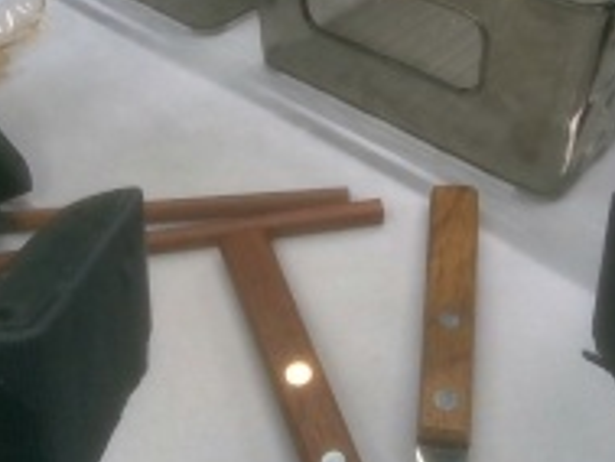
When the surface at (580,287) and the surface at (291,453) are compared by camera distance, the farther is the surface at (580,287).
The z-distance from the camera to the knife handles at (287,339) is 8.0 inches.
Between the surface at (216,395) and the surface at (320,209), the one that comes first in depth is the surface at (216,395).
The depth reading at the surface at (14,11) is 14.5 inches.
